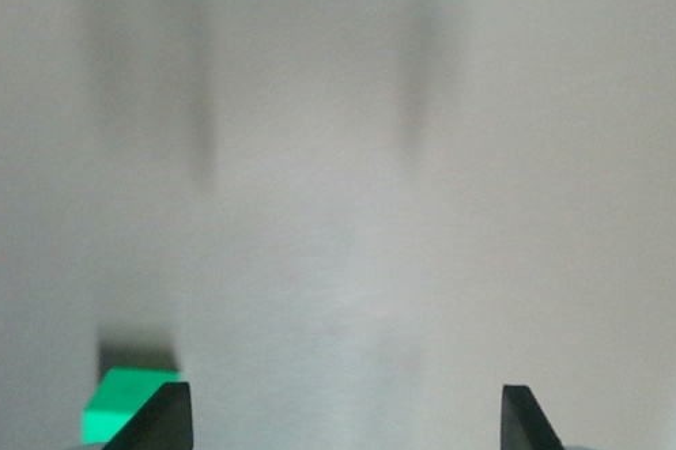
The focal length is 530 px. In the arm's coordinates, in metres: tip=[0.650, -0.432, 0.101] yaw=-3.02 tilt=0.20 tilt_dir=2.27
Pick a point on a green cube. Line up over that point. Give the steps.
Green cube: pixel (123, 401)
Where the gripper would land: (337, 287)
Gap right in the image ≈ -0.100 m
Gap up in the image ≈ -0.039 m
Image right, in the arm's axes = (cos(yaw), sin(yaw)) = (cos(-3.02), sin(-3.02)) = (-0.993, -0.121)
Image up, in the arm's axes = (-sin(yaw), cos(yaw)) = (0.121, -0.993)
Move = gap right × image right + gap up × image up = -0.100 × (-0.993, -0.121) + (-0.039) × (0.121, -0.993) = (0.095, 0.051) m
New position = tip + move = (0.650, -0.432) + (0.095, 0.051) = (0.745, -0.381) m
Distance to move = √(0.095² + 0.051²) = 0.108 m
Already lined up (within 0.02 m)? 0.108 ≥ 0.02, so no
